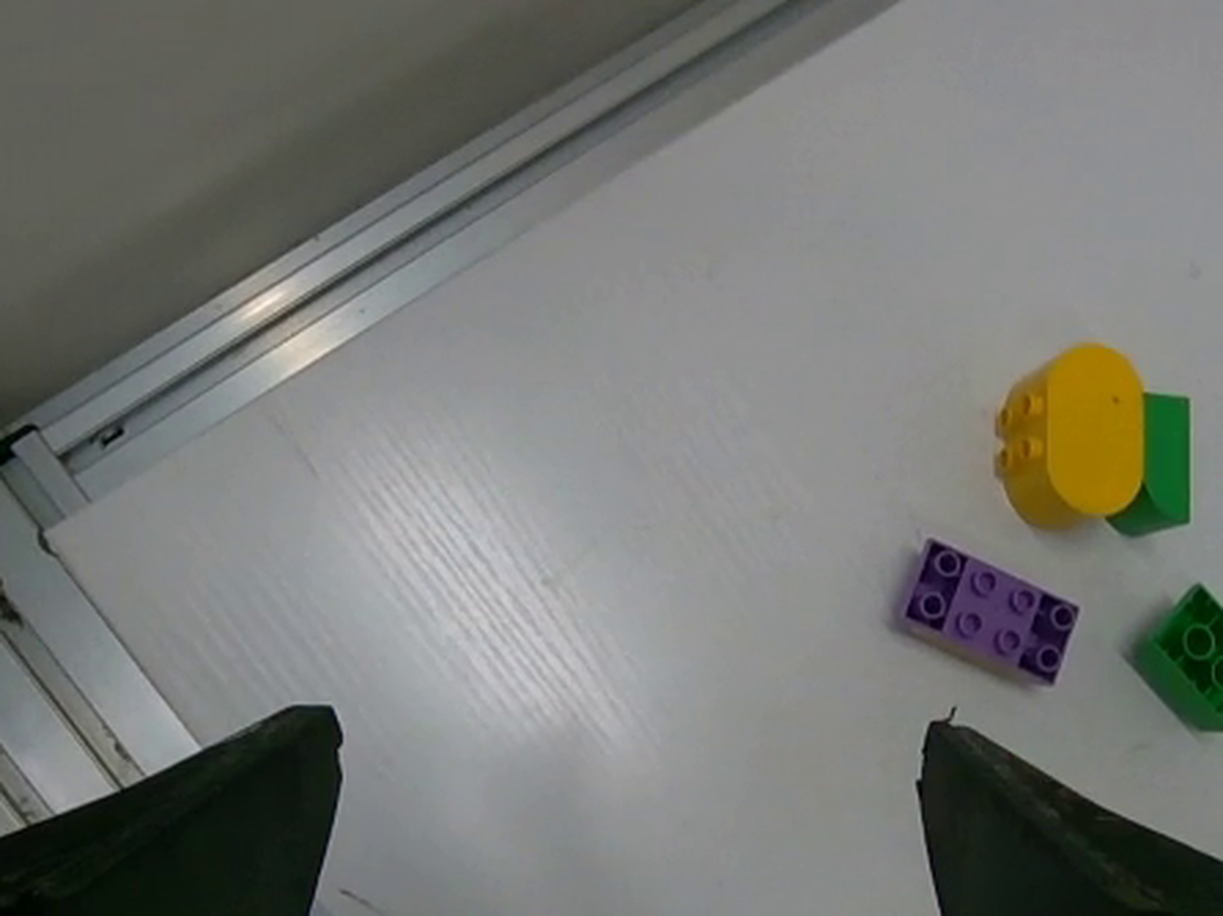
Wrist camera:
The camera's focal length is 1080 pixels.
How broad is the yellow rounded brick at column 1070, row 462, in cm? 4.9 centimetres
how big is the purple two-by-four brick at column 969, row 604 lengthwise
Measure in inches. 2.4 inches
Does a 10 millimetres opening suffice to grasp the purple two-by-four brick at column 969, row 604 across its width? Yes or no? No
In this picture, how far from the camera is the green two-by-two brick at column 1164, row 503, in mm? 387 millimetres
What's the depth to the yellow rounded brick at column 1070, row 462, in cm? 38.1 centimetres
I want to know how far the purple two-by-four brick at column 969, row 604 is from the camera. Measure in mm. 382 millimetres
